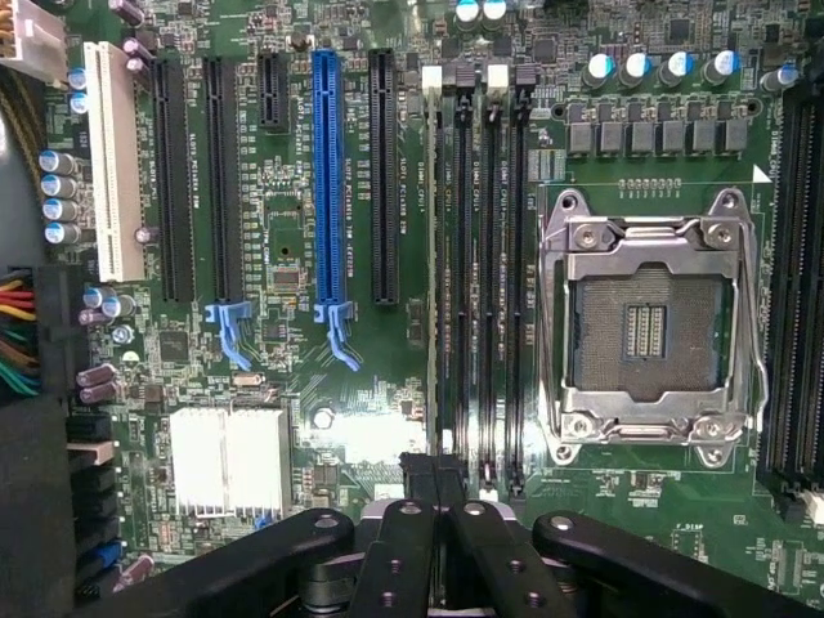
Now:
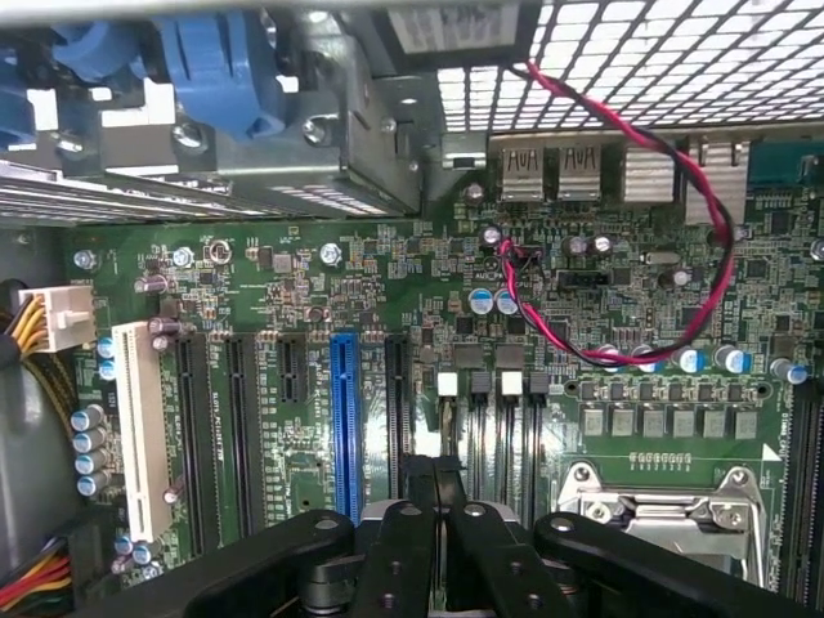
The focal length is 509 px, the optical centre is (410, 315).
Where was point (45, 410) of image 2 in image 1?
[11, 147]
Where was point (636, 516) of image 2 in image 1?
[625, 237]
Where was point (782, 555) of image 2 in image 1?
[773, 281]
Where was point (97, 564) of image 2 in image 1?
[64, 312]
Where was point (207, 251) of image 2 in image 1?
out of view
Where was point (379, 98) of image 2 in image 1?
out of view
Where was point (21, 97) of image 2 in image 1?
out of view
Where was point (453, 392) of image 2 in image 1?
[438, 85]
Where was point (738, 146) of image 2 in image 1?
out of view
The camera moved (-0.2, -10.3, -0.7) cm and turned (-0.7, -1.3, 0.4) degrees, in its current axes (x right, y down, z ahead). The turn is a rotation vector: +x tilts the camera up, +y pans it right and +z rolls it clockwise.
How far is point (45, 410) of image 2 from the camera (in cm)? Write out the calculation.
Match in image 1: (11, 147)
Lens distortion: small
Without the rotation = (11, 147) rotated by (0.7, 1.3, -0.4) degrees = (27, 146)
Shift in y = 146 - 410 = -264 px
Pixels from centre = 146 - 315 = -169 px
Depth = (focal length × move down - pixels from centre × move ahead) / shift = (509 × (-10.3) - (-169) × (-0.7)) / (-264) = (-5242.7 - 118.3) / (-264) = -5361 / (-264) = 20.3 cm
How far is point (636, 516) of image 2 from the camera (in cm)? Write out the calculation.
Match in image 1: (625, 237)
Lens distortion: small
Without the rotation = (625, 237) rotated by (0.7, 1.3, -0.4) degrees = (639, 228)
Shift in y = 228 - 516 = -288 px
Pixels from centre = 228 - 315 = -87 px
Depth = (focal length × move down - pixels from centre × move ahead) / shift = (509 × (-10.3) - (-87) × (-0.7)) / (-288) = (-5242.7 - 60.9) / (-288) = -5303.6 / (-288) = 18.4 cm
